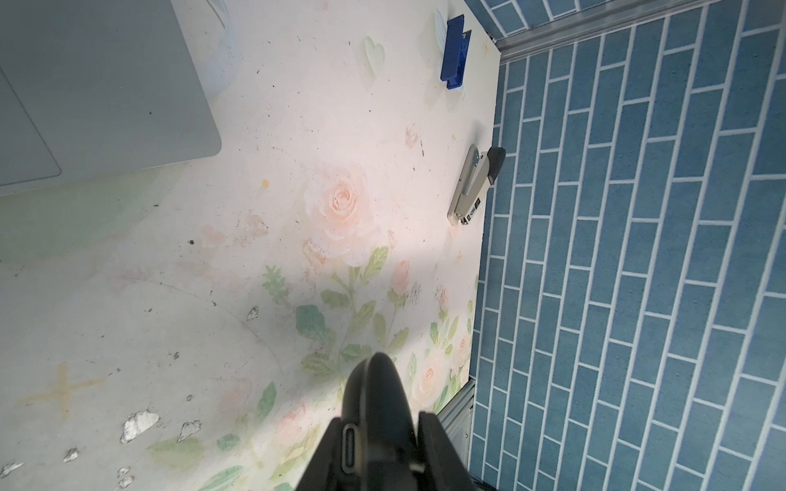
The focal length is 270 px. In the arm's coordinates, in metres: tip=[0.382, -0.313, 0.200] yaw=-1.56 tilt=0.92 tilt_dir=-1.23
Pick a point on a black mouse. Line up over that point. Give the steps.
Black mouse: pixel (373, 383)
Where the gripper would land: (195, 302)
Gap right in the image ≈ -0.006 m, ignoring height (the point only appears right of the landing spot because of the viewpoint)
Gap up in the image ≈ 0.017 m, ignoring height (the point only appears below the landing spot because of the viewpoint)
Image right, in the arm's axes = (cos(yaw), sin(yaw)) = (cos(-1.56), sin(-1.56)) = (0.011, -1.000)
Image up, in the arm's axes = (-sin(yaw), cos(yaw)) = (1.000, 0.011)
Move = gap right · image right + gap up · image up = -0.006 · (0.011, -1.000) + 0.017 · (1.000, 0.011) = (0.017, 0.006) m
Target = tip + move = (0.382, -0.313) + (0.017, 0.006) = (0.399, -0.307) m
Distance to move = √(0.017² + 0.006²) = 0.018 m
Lined up already (within 0.02 m)? 0.018 < 0.02, so yes
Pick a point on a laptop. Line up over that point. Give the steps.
Laptop: pixel (107, 85)
Where the gripper would land: (195, 302)
Gap right in the image ≈ -0.029 m
Gap up in the image ≈ 0.129 m
Image right, in the arm's axes = (cos(yaw), sin(yaw)) = (cos(-1.56), sin(-1.56)) = (0.011, -1.000)
Image up, in the arm's axes = (-sin(yaw), cos(yaw)) = (1.000, 0.011)
Move = gap right · image right + gap up · image up = -0.029 · (0.011, -1.000) + 0.129 · (1.000, 0.011) = (0.129, 0.030) m
Target = tip + move = (0.382, -0.313) + (0.129, 0.030) = (0.511, -0.283) m
Distance to move = √(0.129² + 0.030²) = 0.132 m
Lined up already (within 0.02 m)? 0.132 ≥ 0.02, so no
